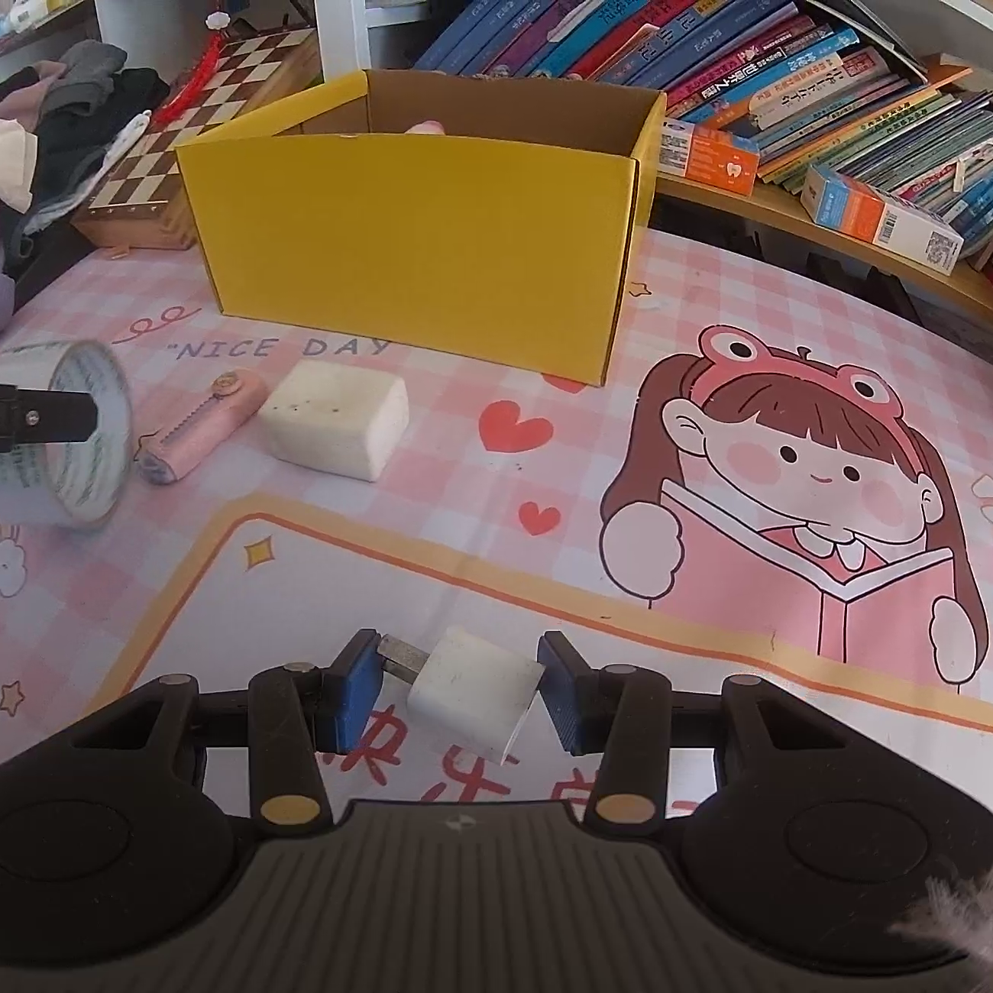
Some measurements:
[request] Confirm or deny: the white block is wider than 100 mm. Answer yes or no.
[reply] no
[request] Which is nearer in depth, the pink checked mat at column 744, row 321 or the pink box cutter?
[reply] the pink box cutter
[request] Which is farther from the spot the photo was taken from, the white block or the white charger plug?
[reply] the white block
